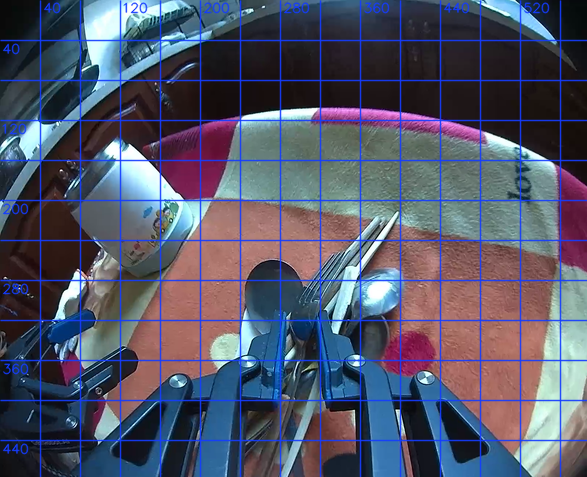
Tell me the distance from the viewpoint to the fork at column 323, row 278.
12.8cm

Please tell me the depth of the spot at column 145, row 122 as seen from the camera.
56.0cm

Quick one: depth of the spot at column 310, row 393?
10.9cm

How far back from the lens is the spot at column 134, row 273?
20.4cm

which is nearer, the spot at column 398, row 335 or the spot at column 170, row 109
the spot at column 398, row 335

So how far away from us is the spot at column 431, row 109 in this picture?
55.6cm

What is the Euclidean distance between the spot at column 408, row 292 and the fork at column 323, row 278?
6.0cm

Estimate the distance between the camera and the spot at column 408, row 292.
13.6cm

